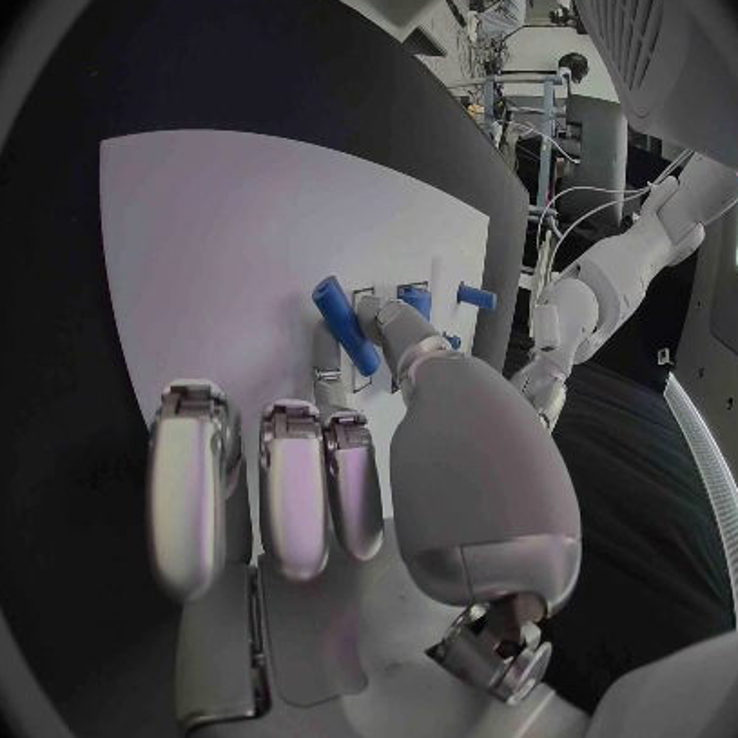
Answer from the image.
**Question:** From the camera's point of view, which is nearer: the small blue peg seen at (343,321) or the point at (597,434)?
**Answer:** the small blue peg seen at (343,321)

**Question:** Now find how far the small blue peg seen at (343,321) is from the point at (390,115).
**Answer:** approx. 0.135 metres

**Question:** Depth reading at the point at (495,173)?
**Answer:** approx. 0.309 metres

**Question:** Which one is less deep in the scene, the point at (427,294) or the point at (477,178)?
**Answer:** the point at (427,294)

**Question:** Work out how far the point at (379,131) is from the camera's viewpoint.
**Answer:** approx. 0.142 metres

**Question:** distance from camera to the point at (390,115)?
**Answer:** approx. 0.145 metres

